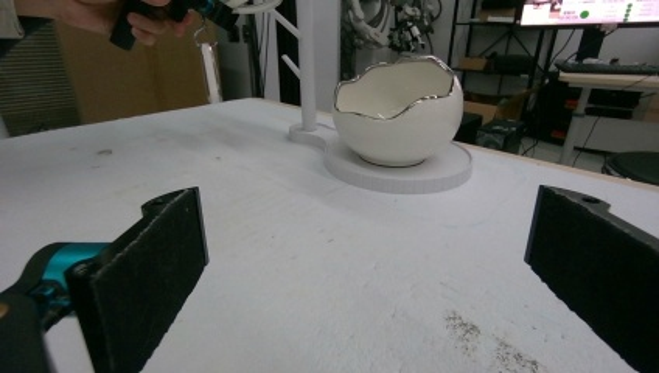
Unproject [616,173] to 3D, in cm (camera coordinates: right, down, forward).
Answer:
(76.8, -3.4, 89.6)

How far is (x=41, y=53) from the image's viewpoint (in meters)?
1.988

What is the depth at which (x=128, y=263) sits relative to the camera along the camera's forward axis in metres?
0.061

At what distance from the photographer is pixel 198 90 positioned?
1937mm

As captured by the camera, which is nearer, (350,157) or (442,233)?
(442,233)

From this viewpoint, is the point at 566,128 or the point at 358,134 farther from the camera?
the point at 566,128

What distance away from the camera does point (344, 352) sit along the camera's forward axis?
6.57 inches

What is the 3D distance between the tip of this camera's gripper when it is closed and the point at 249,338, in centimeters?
10.7

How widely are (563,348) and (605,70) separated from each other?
145.8 cm

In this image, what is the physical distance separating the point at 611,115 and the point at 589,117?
5.62 inches

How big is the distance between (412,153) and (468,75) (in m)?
3.102

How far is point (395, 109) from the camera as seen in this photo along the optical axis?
1.319 ft

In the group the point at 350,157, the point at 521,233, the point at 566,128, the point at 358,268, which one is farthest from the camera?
the point at 566,128

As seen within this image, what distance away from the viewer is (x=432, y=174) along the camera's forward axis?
33.0 centimetres

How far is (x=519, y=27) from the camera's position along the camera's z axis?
1483mm

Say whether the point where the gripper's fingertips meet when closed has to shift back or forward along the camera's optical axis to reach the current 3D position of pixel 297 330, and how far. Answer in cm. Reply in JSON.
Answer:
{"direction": "forward", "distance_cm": 6.6}

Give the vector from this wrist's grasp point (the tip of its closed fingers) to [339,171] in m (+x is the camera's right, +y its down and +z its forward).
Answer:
(0.002, -0.022, 0.243)

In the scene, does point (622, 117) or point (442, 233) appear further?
point (622, 117)

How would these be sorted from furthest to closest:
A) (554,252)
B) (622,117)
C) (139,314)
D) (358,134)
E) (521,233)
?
(622,117), (358,134), (521,233), (554,252), (139,314)

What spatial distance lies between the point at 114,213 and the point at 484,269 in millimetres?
299

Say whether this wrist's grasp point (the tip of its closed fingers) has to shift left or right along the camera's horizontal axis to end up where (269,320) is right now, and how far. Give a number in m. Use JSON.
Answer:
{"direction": "left", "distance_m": 0.041}

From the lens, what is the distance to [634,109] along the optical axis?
1488mm

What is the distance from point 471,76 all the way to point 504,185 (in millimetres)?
3056

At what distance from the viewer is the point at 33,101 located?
80.66 inches

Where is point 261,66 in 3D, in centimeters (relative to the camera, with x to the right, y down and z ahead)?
(-33.5, -60.0, 168.5)

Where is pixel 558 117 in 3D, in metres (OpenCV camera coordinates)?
(1.641, -0.491, 2.396)

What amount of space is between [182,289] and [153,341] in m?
0.015
